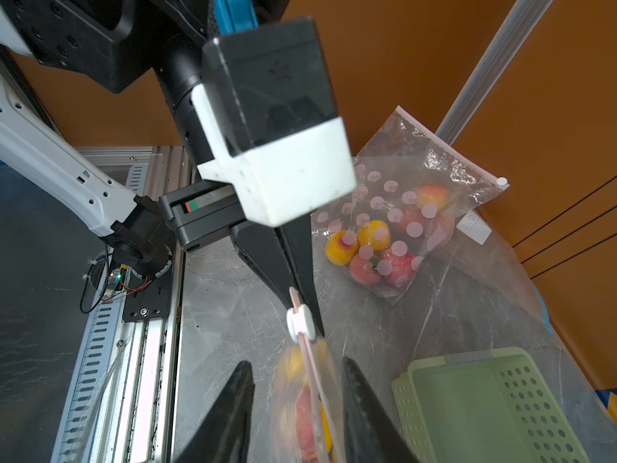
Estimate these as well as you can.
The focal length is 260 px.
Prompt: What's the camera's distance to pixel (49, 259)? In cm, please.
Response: 44.9 centimetres.

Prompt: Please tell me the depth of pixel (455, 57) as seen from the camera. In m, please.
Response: It's about 0.618 metres away.

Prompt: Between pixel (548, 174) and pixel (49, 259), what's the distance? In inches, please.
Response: It's about 38.7 inches.

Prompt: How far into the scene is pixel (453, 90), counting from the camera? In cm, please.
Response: It's roughly 68.8 centimetres from the lens.

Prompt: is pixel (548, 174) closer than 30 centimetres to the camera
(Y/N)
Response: N.

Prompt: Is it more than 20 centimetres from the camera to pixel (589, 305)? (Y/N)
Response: Y.

